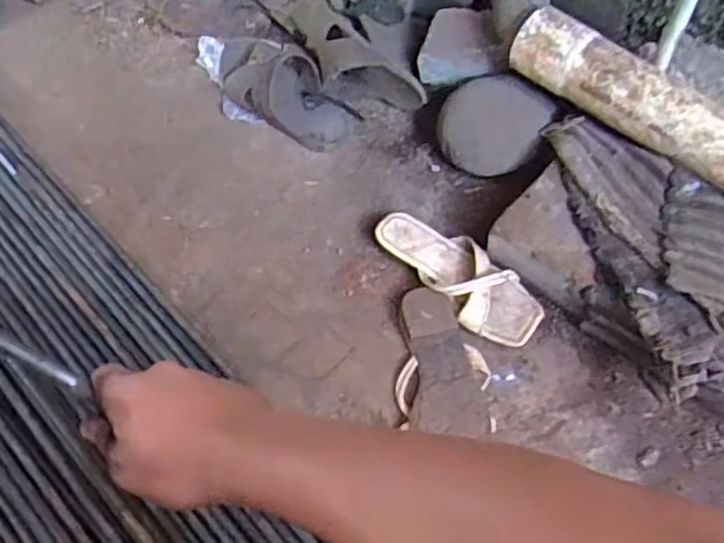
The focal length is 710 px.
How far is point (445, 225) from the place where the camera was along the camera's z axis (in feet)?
3.259

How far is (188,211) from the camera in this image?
39.84 inches

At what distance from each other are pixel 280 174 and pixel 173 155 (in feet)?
0.560

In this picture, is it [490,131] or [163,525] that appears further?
[490,131]

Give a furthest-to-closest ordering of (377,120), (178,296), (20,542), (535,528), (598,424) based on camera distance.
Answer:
(377,120) → (178,296) → (598,424) → (20,542) → (535,528)

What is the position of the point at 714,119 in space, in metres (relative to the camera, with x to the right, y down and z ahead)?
(0.437, -0.188, 0.883)

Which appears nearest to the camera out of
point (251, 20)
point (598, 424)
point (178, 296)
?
point (598, 424)

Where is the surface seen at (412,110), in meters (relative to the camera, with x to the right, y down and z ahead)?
(0.078, -0.246, 1.089)

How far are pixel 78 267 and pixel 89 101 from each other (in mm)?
328

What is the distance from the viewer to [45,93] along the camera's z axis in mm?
1142

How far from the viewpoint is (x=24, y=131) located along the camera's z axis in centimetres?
109.5

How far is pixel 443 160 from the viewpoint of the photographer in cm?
105.6

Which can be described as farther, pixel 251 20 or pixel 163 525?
pixel 251 20

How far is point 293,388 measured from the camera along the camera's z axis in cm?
85.0

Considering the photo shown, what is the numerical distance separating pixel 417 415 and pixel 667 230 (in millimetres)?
374

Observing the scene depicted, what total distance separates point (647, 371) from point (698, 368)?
8.8 centimetres

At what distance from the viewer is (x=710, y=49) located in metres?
0.980

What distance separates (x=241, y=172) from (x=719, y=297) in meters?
0.656

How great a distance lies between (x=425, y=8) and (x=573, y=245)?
0.531 metres

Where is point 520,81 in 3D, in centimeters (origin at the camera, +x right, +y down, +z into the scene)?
(23.3, -27.8, 104.5)

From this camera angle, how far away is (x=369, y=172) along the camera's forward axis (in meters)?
1.053

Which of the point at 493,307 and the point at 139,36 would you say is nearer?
the point at 493,307

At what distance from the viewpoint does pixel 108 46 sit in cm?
121.6
